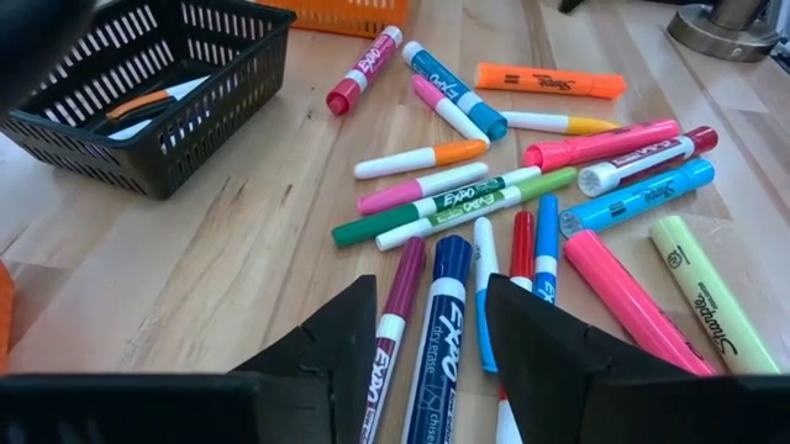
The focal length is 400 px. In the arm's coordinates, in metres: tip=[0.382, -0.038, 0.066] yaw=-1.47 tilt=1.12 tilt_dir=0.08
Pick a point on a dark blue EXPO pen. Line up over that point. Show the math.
Dark blue EXPO pen: at (443, 331)
Where the gripper would land: (419, 382)
Error right in the picture ≈ 0.011 m
Error up in the picture ≈ 0.021 m
Picture right, in the arm's axes = (cos(yaw), sin(yaw)) = (cos(-1.47), sin(-1.47)) = (0.101, -0.995)
Picture up, in the arm's axes = (-sin(yaw), cos(yaw)) = (0.995, 0.101)
Move = error right × picture right + error up × picture up = 0.011 × (0.101, -0.995) + 0.021 × (0.995, 0.101) = (0.022, -0.009) m
New position = tip + move = (0.382, -0.038) + (0.022, -0.009) = (0.404, -0.047) m
Length of the move = √(0.022² + (-0.009)²) = 0.024 m
Lined up before moving (within 0.02 m)? 0.024 ≥ 0.02, so no
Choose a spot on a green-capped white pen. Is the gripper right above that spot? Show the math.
Green-capped white pen: at (462, 197)
Where the gripper would land: (419, 382)
Error right in the picture ≈ 0.029 m
Error up in the picture ≈ 0.104 m
Picture right, in the arm's axes = (cos(yaw), sin(yaw)) = (cos(-1.47), sin(-1.47)) = (0.101, -0.995)
Picture up, in the arm's axes = (-sin(yaw), cos(yaw)) = (0.995, 0.101)
Move = error right × picture right + error up × picture up = 0.029 × (0.101, -0.995) + 0.104 × (0.995, 0.101) = (0.106, -0.018) m
New position = tip + move = (0.382, -0.038) + (0.106, -0.018) = (0.488, -0.056) m
Length of the move = √(0.106² + (-0.018)²) = 0.108 m
Lined up (within 0.02 m)? 0.108 ≥ 0.02, so no
